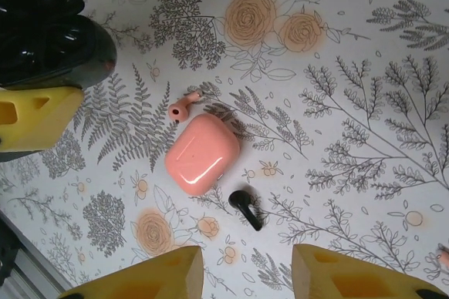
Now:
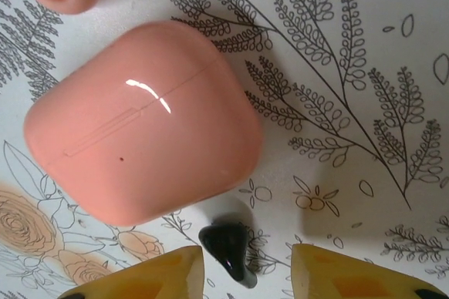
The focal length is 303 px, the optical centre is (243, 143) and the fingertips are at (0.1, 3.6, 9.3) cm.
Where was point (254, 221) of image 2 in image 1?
[251, 190]
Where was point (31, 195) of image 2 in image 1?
[162, 211]
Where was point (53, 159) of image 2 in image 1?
[173, 165]
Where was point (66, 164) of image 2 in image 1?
[177, 164]
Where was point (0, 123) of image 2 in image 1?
[154, 177]
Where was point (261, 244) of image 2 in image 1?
[259, 204]
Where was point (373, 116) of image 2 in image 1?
[275, 126]
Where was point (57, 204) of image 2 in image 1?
[172, 213]
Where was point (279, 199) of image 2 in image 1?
[257, 174]
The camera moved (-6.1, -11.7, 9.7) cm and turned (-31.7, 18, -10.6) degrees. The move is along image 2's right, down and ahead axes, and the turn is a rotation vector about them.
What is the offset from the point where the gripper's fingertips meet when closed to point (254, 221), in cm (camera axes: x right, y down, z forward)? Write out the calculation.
Match in image 1: (251, 190)
Lens distortion: small
Without the rotation = (251, 190) rotated by (31.7, -18, 10.6) degrees = (155, 3)
Shift in y = 3 - 221 = -218 px
Pixels from centre = 3 - 143 = -140 px
Depth = (focal length · move down - pixels from centre · move ahead) / shift = (303 · (-11.7) - (-140) · 9.7) / (-218) = (-3545.1 - (-1358)) / (-218) = -2187.1 / (-218) = 10.0 cm
Right of the camera = (x - centre x) · depth / focal length = (254 - 243) · 10.0 / 303 = 0.4 cm
Down from the camera = (y - centre y) · depth / focal length = (221 - 143) · 10.0 / 303 = 2.6 cm
From the fingertips = (right, down, depth) - fingertips = (0.4, 2.6, 10.0) - (0.1, 3.6, 9.3) = (0.3, -1.0, 0.7) cm
Between the fingers? maybe
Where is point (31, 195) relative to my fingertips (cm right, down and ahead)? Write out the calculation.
Match in image 1: (162, 211)
Lens distortion: small
Without the rotation = (162, 211) rotated by (31.7, -18, 10.6) degrees = (40, 4)
Shift in y = 4 - 195 = -191 px
Pixels from centre = 4 - 143 = -139 px
Depth = (focal length · move down - pixels from centre · move ahead) / shift = (303 · (-11.7) - (-139) · 9.7) / (-191) = (-3545.1 - (-1348.3)) / (-191) = -2196.8 / (-191) = 11.5 cm
Right of the camera ≈ -8.2 cm
Down from the camera ≈ 2.0 cm
From the fingertips = (right, down, depth) - fingertips = (-8.2, 2.0, 11.5) - (0.1, 3.6, 9.3) = (-8.3, -1.6, 2.2) cm
Between the fingers? no
